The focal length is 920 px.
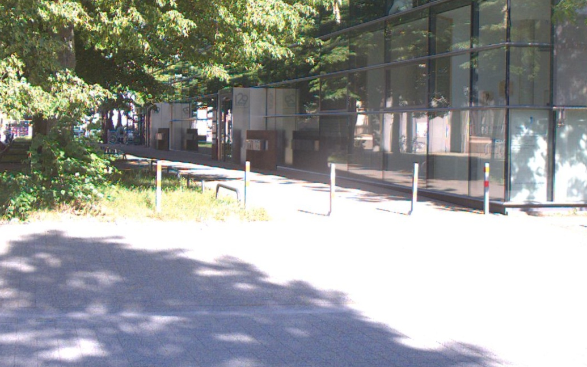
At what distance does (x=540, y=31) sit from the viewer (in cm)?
2073

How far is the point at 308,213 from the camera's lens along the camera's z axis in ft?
54.7

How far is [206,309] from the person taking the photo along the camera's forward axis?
29.3 feet

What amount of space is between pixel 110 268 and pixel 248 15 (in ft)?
23.1

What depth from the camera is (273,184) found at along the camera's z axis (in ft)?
77.1

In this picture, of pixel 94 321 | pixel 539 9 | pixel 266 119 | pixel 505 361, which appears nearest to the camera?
pixel 505 361

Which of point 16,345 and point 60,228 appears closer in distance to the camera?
point 16,345

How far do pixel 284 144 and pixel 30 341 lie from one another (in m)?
26.8

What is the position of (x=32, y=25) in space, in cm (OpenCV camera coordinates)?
(-379, -217, 1301)

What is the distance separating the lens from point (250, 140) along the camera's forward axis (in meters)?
31.5

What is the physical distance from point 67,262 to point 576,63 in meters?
10.3

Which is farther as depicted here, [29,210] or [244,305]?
[29,210]

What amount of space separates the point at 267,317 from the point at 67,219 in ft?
23.1

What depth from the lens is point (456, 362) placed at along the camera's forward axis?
22.5 ft

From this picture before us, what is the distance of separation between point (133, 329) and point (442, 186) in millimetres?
16486

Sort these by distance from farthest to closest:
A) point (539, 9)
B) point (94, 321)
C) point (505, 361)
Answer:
point (539, 9)
point (94, 321)
point (505, 361)

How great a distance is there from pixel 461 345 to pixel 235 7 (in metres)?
9.47

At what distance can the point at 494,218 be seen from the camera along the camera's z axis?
16158 millimetres

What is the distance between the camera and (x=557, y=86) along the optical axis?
55.4ft

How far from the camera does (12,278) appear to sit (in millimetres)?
9846

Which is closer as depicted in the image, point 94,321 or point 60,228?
point 94,321

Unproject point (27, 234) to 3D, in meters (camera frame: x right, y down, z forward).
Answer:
(-3.83, 0.70, 12.98)

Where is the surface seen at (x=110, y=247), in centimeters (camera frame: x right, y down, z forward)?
(-244, 81, 1215)
